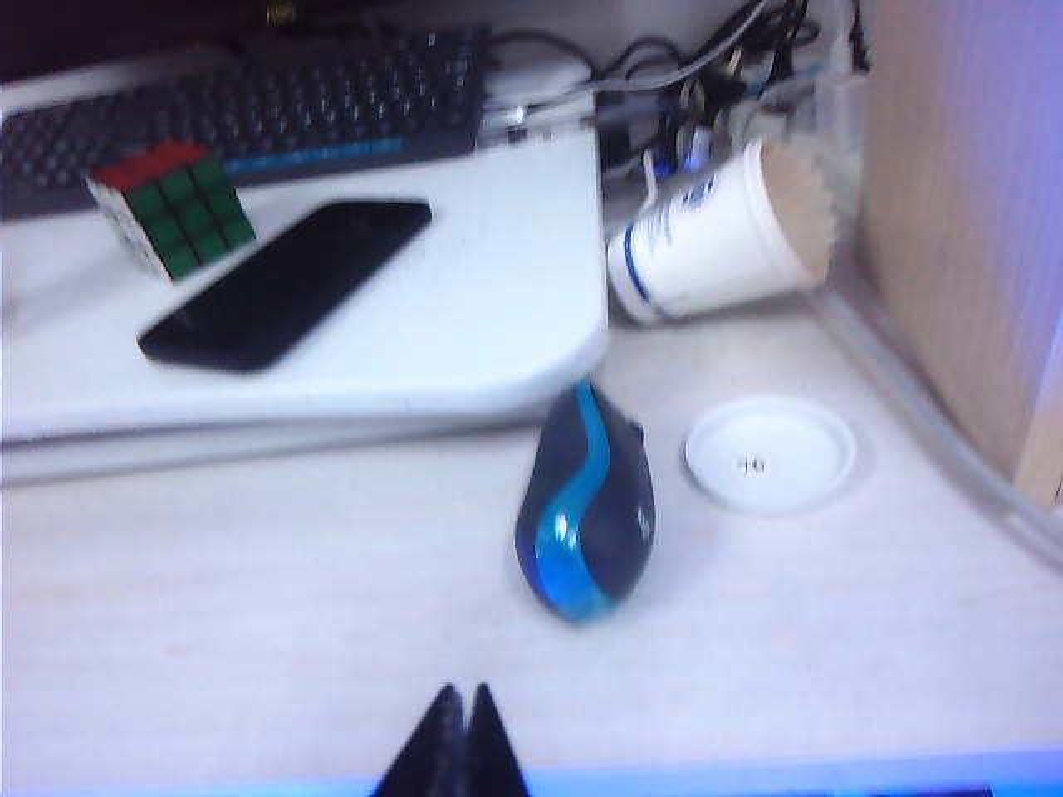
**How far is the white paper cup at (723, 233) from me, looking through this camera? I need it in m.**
0.34m

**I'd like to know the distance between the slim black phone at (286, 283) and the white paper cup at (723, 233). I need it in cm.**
22cm

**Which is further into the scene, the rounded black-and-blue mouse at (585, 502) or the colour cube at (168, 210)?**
The colour cube

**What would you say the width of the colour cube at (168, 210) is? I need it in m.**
0.07m

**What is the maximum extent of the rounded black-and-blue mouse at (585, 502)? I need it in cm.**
8cm

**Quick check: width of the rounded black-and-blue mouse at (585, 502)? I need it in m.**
0.05m

